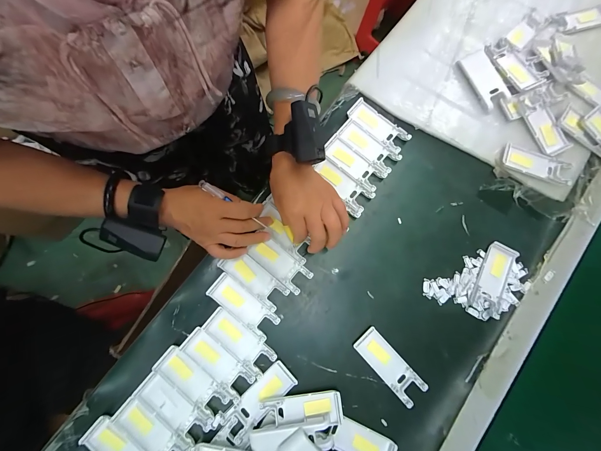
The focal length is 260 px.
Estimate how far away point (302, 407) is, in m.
0.34
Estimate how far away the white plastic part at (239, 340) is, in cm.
36.8
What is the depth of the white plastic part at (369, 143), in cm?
42.5
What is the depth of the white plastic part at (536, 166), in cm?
41.5
